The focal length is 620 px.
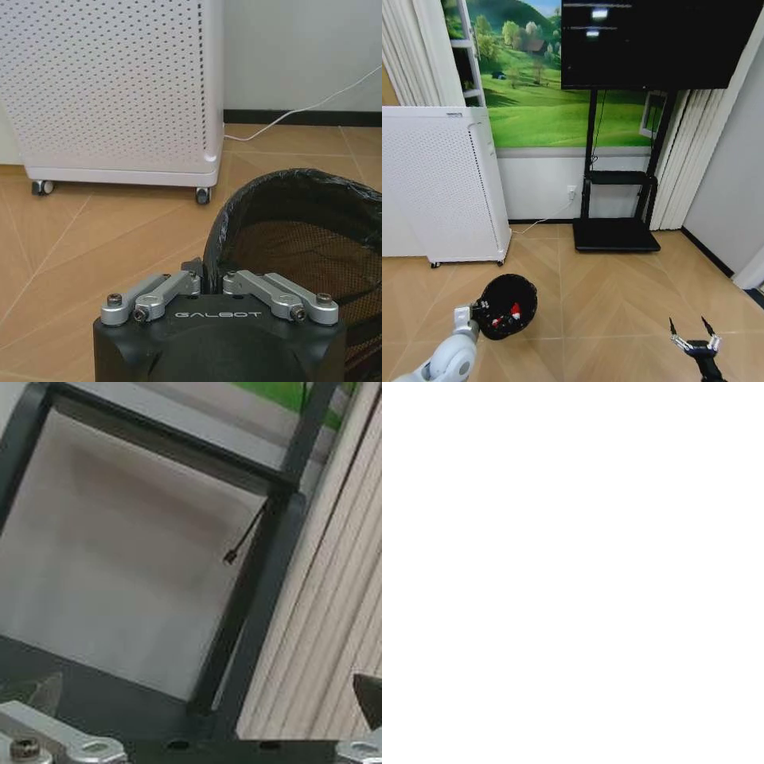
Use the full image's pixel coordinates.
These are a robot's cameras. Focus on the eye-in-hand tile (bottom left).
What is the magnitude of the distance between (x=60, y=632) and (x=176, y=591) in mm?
271

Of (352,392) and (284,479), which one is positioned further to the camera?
(352,392)

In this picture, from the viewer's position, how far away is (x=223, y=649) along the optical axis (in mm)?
1296

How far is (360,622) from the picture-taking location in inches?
52.31

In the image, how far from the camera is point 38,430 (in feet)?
3.915

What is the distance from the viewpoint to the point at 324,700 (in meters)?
1.338

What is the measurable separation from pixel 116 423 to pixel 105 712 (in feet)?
1.703

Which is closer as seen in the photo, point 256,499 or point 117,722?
point 117,722

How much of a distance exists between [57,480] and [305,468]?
0.558m

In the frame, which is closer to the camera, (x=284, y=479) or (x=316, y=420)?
(x=284, y=479)

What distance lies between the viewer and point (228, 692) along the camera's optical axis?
110.2 centimetres

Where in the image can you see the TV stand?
[77, 558]

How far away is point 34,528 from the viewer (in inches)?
52.40

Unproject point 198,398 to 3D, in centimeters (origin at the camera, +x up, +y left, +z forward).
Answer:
(38.8, -1.6, 135.8)

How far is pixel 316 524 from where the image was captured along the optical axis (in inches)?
51.44

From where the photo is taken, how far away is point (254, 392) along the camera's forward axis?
4.522ft

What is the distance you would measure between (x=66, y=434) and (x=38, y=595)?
1.167ft

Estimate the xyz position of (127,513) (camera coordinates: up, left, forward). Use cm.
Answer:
(13.2, 14.1, 136.2)
